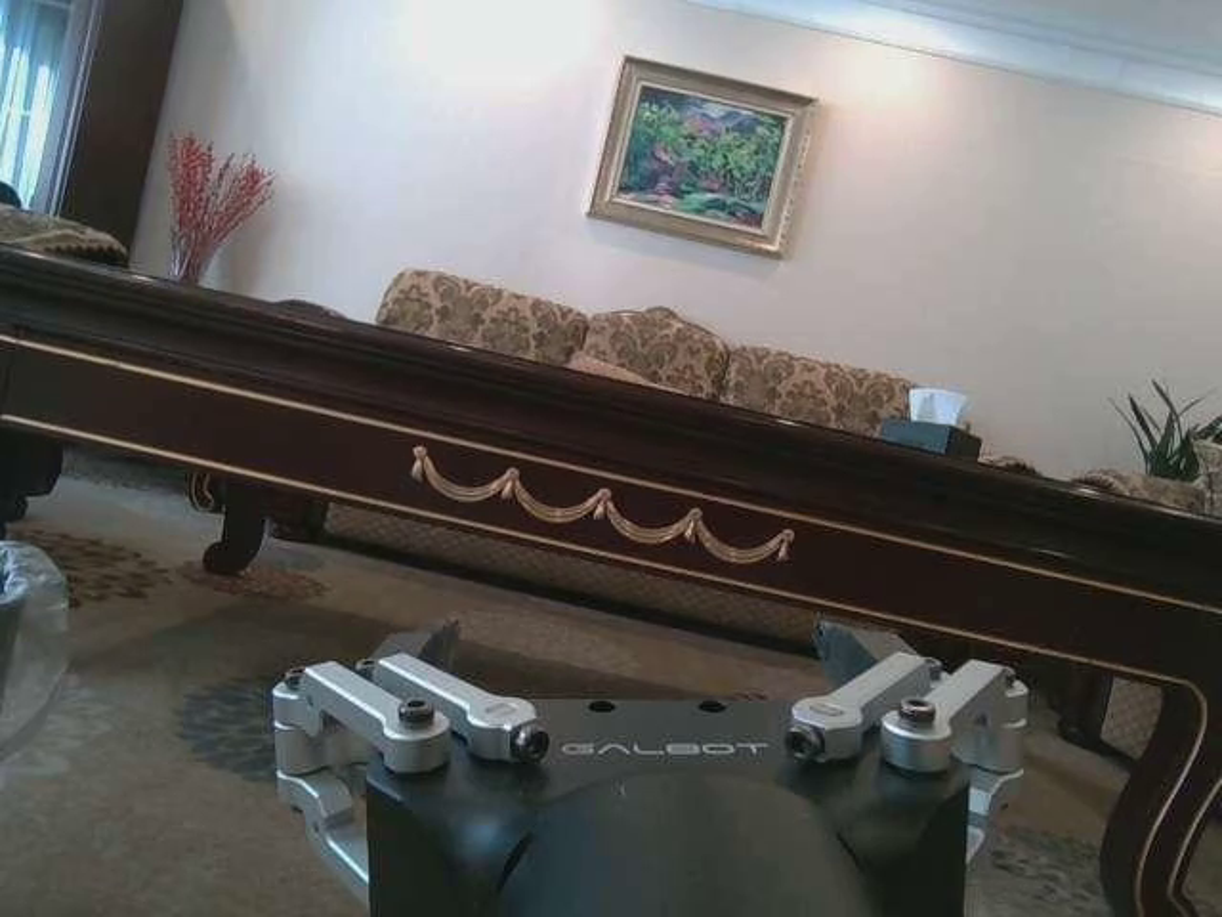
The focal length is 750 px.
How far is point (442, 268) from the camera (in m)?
3.069
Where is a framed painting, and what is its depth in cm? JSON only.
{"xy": [695, 151], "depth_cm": 304.1}
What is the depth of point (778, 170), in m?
3.035
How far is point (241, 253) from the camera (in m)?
3.077
